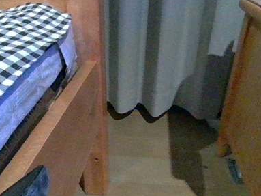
Question: closer one? point (111, 169) / point (138, 111)
Answer: point (111, 169)

Question: Is point (205, 182) set back farther from the camera than point (254, 52)?
Answer: yes

Question: In terms of distance to the camera, which is greater: point (22, 88) or point (36, 184)?
Answer: point (22, 88)

Question: Tell me the distance from the viewpoint to point (25, 108). A rough figure will do.
Answer: roughly 308 millimeters

Question: If I drew a straight line from point (36, 184) to point (205, 182), how long would it be? A rough figure will do.
Answer: roughly 775 millimeters

Question: How far is point (138, 111) from point (22, 88)? A rough figure will do.
Answer: roughly 869 millimeters

